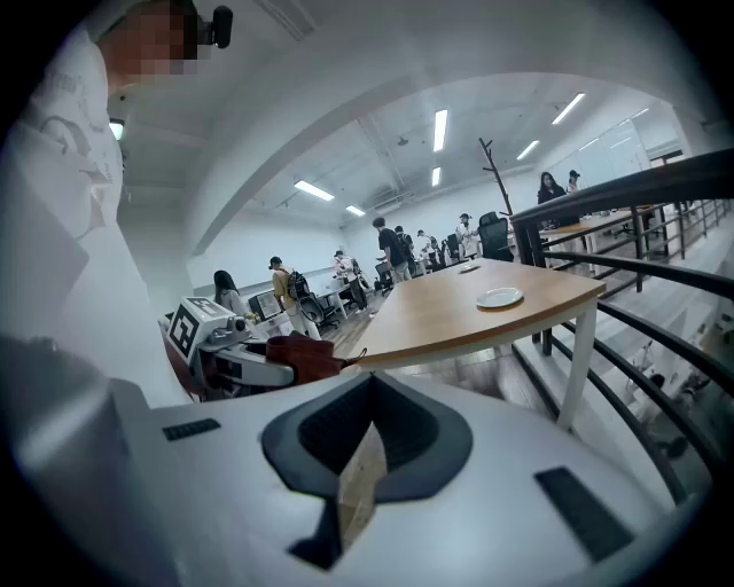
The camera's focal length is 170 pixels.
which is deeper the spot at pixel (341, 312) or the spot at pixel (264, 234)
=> spot at pixel (341, 312)
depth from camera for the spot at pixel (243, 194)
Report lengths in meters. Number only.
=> 1.3
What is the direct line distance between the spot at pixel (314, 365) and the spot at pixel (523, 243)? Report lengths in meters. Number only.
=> 1.2
